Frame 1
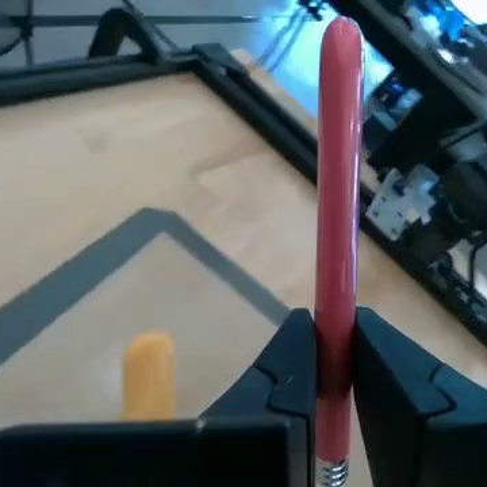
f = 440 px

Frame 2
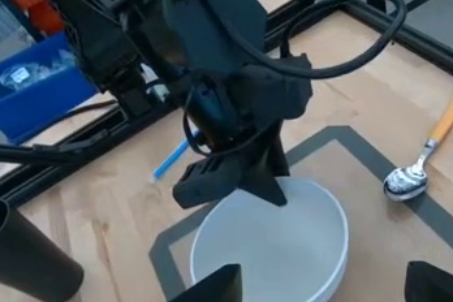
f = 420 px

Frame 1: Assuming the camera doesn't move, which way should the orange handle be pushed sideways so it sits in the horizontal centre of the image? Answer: right
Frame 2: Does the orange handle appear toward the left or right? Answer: right
